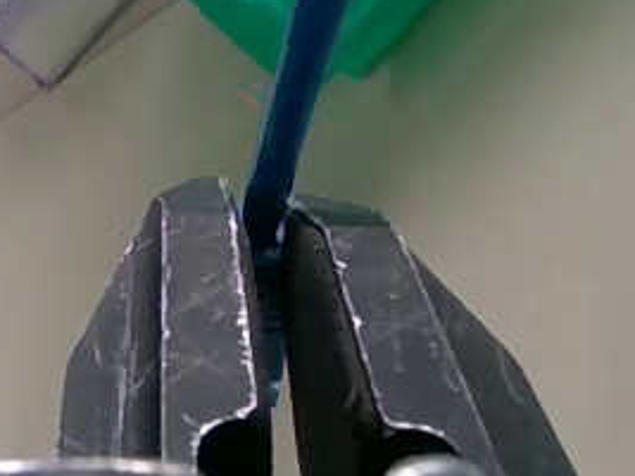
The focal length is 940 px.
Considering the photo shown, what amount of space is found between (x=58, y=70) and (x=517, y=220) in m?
0.23

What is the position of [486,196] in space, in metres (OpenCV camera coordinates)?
(0.036, -0.009, 0.214)

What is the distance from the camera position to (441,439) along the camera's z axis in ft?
0.21

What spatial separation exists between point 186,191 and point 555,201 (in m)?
0.13

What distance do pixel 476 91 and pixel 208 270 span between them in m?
0.17

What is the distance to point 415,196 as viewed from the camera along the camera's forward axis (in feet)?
0.75

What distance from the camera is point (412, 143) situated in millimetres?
238

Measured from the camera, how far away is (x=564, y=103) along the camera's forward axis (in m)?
0.21

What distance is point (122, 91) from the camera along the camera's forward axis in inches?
13.70

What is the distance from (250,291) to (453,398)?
0.69 inches

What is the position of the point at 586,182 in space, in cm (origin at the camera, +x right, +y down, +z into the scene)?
(5.3, -1.1, 19.8)

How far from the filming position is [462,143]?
0.23 meters

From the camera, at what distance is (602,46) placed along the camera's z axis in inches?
8.28

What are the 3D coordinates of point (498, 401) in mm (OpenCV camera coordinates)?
(13, 12, 70)

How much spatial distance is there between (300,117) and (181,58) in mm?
256

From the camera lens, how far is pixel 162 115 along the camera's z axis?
32.1 cm

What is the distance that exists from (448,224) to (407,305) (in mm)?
144

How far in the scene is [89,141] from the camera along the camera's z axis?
348 mm
